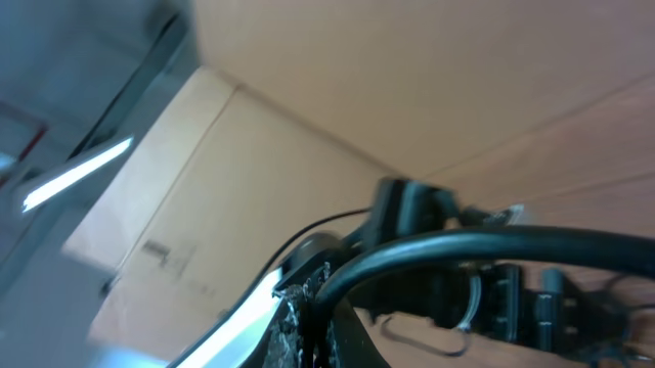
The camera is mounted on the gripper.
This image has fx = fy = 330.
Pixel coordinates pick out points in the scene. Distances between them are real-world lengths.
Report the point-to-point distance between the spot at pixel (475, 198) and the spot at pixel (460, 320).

509mm

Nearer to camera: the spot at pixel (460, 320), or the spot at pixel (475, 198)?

The spot at pixel (460, 320)

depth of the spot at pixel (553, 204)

536mm

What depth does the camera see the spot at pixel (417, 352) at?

696mm

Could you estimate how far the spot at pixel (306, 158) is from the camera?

1084mm

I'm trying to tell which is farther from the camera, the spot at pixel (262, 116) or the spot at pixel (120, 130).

The spot at pixel (120, 130)

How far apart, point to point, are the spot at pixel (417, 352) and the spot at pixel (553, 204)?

401mm

